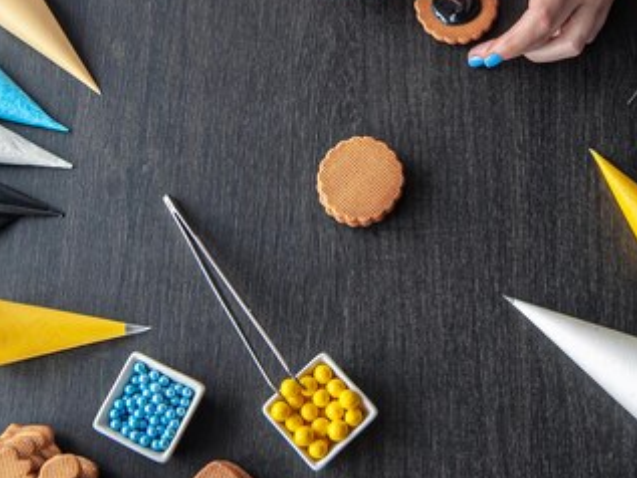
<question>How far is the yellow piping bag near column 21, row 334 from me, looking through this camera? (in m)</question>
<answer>1.171 metres</answer>
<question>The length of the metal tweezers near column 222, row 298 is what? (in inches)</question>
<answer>6.4 inches</answer>
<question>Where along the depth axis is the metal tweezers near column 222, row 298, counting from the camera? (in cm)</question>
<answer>119.3 centimetres</answer>
